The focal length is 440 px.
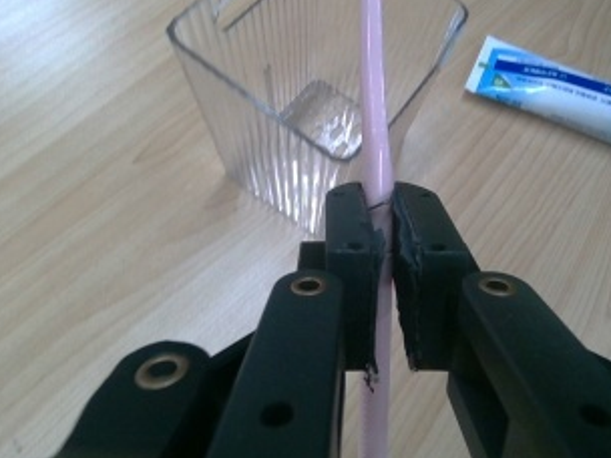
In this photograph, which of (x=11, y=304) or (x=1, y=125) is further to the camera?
(x=1, y=125)

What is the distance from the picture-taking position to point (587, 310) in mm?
255

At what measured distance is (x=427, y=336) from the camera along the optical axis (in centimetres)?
8.4

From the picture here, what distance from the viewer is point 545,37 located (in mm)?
336

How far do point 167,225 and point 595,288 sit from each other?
0.269 m

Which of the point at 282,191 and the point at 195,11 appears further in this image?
the point at 282,191

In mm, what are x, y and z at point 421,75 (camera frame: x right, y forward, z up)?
(67, 246, 89)

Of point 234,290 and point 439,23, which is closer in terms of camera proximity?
point 439,23

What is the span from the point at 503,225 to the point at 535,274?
0.120 ft

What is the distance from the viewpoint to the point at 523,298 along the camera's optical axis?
7.0 cm

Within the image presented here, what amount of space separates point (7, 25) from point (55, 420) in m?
0.266

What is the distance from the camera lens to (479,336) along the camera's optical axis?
6.7cm

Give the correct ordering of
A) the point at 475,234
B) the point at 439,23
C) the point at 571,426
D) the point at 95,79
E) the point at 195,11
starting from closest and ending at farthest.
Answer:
the point at 571,426, the point at 195,11, the point at 439,23, the point at 475,234, the point at 95,79

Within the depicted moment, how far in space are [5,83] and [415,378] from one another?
319mm

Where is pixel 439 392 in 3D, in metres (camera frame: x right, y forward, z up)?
(0.075, 0.237, -0.091)

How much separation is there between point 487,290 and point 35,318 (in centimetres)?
25.0

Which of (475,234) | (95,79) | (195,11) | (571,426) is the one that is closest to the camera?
(571,426)

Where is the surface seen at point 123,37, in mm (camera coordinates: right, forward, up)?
(-127, 321, 136)

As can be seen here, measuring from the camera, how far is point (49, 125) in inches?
11.52

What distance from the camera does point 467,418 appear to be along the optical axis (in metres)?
0.074

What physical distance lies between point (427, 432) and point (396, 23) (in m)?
0.223

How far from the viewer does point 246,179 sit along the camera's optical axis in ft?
0.849

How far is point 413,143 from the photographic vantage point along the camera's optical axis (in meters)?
0.295
